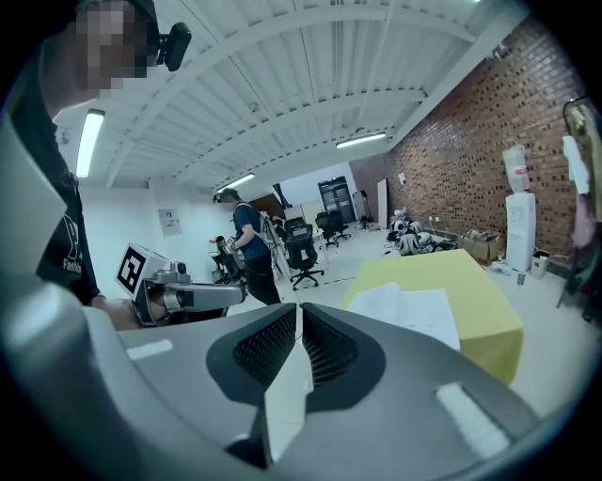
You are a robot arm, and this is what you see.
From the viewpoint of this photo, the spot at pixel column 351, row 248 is twelve feet away.
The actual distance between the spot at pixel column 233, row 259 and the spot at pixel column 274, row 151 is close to nine feet.
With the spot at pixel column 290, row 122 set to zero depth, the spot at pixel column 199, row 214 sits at four feet.
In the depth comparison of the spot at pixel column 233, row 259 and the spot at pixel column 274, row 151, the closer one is the spot at pixel column 233, row 259.
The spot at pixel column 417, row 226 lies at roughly nine feet from the camera.
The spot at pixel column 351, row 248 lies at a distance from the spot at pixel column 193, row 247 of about thirteen feet.
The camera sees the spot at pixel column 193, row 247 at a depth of ten feet.
